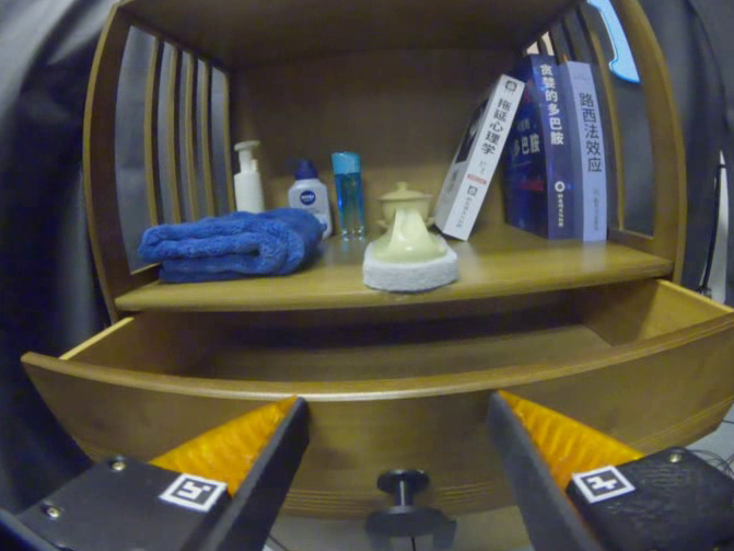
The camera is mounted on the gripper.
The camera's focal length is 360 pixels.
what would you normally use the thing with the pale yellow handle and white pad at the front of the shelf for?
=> it's normally used for scrubbing surfaces clean.
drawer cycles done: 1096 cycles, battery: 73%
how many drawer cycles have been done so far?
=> 1096 cycles
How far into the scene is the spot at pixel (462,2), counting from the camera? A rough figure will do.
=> approximately 33 cm
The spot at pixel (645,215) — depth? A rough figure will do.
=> approximately 29 cm
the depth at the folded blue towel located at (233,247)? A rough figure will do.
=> approximately 32 cm
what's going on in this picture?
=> a two-fingered gripper is in front of a wooden cabinet with an open, empty-looking drawer and a shelf holding books, bottles, a towel and a scrubbing brush.
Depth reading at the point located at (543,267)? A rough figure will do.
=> approximately 28 cm
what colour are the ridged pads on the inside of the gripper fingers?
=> orange
